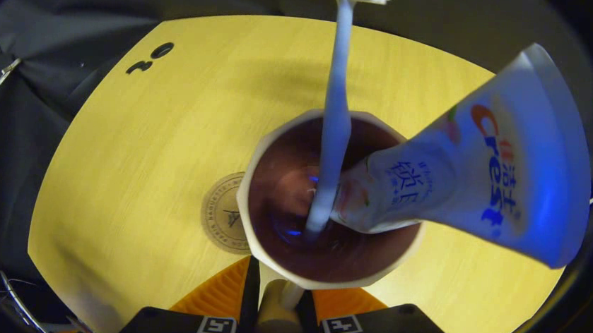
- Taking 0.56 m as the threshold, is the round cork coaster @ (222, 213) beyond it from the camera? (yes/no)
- No.
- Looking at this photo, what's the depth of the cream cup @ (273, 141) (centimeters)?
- The depth is 9.6 cm.
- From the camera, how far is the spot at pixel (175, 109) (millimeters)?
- The camera is 284 mm from the spot at pixel (175, 109).
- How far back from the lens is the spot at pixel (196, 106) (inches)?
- Roughly 11.1 in from the viewpoint.
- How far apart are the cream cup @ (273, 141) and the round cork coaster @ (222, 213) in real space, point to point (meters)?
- My estimate is 0.162 m.
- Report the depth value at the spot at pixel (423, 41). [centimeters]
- Close to 29.3 cm.
